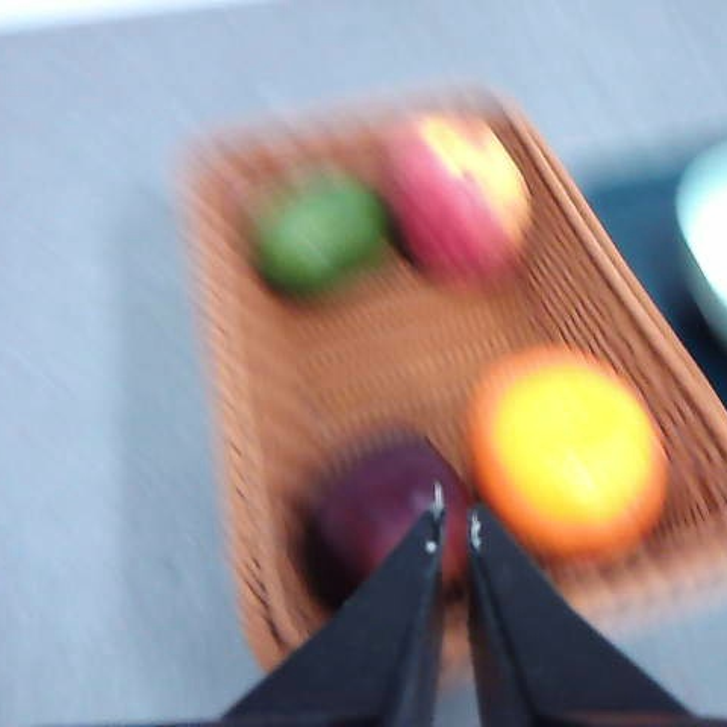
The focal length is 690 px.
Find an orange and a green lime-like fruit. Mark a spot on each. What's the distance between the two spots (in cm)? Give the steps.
Orange: pixel (568, 455), depth: about 26.3 cm
Green lime-like fruit: pixel (323, 230), depth: about 35.4 cm
Gap in the image plane: about 15.2 cm
Depth gap = 35.4 - 26.3 = 9.1 cm
Total distance = sqrt(gap in the image plane^2 + depth gap^2) = sqrt(15.2^2 + 9.1^2) = 17.7 cm
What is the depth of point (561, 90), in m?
0.599
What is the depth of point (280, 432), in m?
0.296
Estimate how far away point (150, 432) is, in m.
0.349
